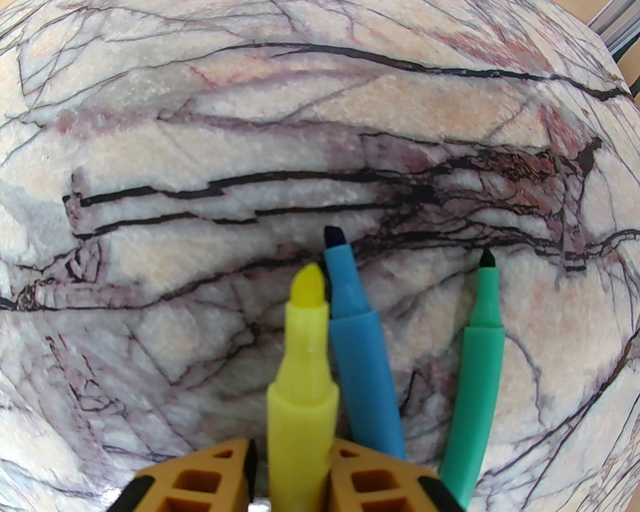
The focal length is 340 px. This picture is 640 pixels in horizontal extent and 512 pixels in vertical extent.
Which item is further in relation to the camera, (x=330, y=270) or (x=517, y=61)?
(x=517, y=61)

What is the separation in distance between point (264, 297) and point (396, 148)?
0.221 ft

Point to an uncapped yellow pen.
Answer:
(300, 370)

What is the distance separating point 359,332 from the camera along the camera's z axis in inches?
3.43

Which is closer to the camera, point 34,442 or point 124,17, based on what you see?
point 34,442

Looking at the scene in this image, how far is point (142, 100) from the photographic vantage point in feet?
0.35

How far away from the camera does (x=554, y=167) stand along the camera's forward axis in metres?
0.11

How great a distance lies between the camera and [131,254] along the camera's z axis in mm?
100

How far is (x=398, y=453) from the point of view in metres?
0.08

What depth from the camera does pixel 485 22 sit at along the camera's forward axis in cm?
12.3

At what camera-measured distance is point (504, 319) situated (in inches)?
4.02

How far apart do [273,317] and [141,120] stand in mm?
84

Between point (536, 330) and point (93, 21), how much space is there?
0.25 m

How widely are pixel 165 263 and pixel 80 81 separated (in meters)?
0.10

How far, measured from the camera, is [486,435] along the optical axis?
0.08 m

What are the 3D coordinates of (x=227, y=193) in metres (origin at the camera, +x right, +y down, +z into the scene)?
(-0.019, -0.020, 0.103)

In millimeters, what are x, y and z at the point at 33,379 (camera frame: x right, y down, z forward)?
(-97, 46, 92)
